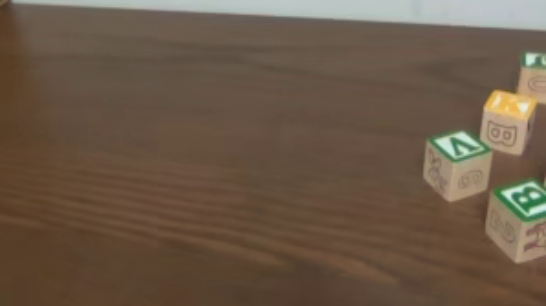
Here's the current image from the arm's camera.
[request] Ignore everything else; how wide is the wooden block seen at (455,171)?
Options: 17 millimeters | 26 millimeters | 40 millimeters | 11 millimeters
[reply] 40 millimeters
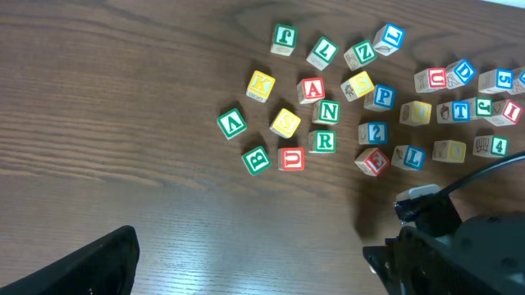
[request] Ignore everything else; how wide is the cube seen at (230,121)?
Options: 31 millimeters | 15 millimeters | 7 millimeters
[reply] 31 millimeters
